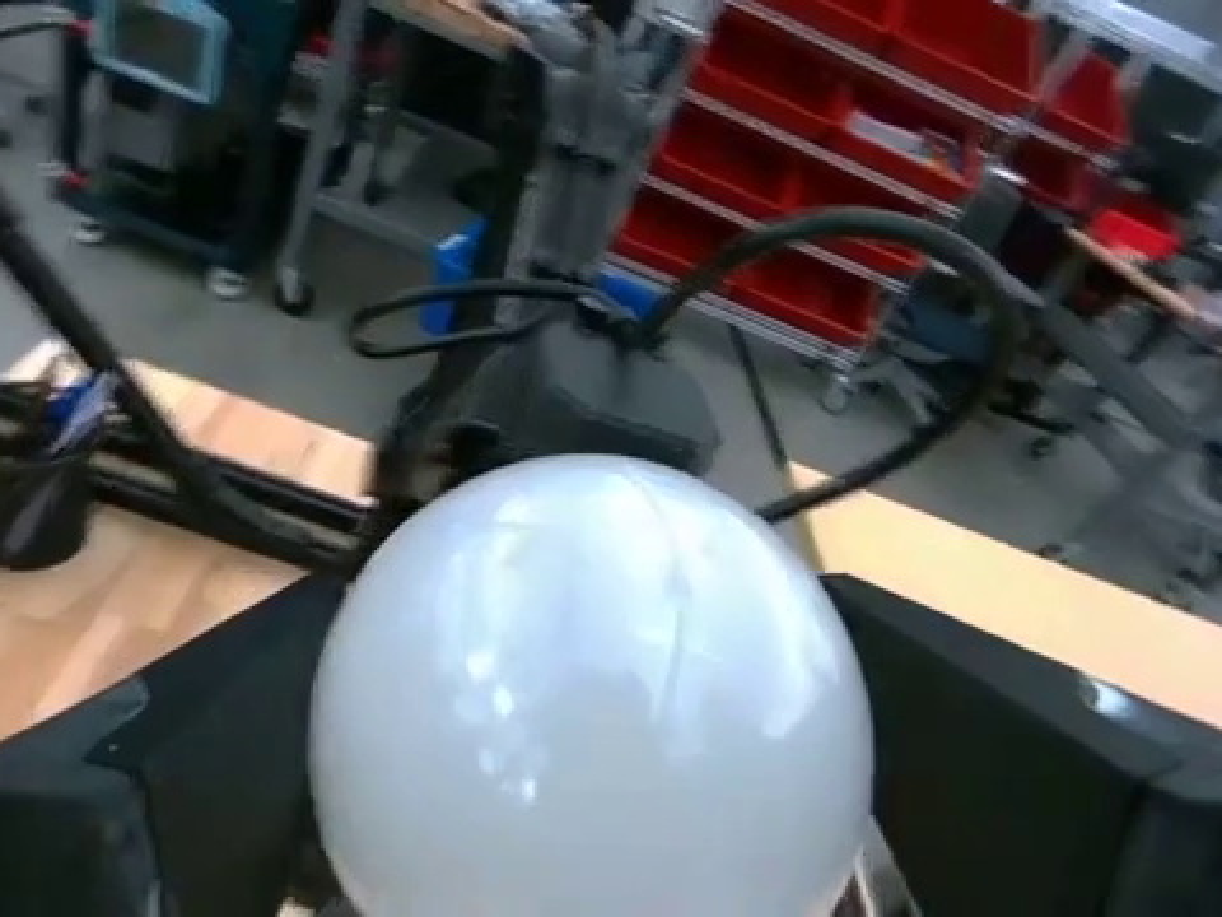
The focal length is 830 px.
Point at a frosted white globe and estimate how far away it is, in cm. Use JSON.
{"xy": [591, 727], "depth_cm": 8.0}
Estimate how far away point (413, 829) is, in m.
0.081
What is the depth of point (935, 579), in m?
0.930
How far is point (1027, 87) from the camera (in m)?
2.775
